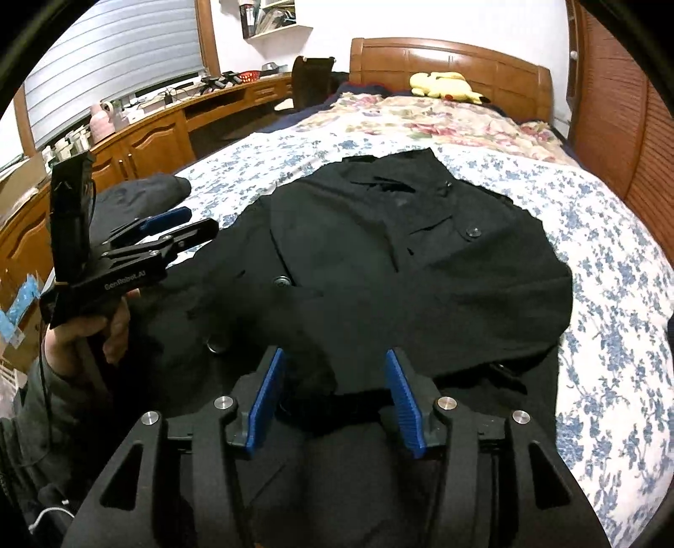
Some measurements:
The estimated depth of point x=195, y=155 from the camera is 116.3 cm.
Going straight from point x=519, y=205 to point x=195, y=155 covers 149.2 cm.
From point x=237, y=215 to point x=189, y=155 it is 105.2 cm.
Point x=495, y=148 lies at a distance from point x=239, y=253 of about 86.6 cm.
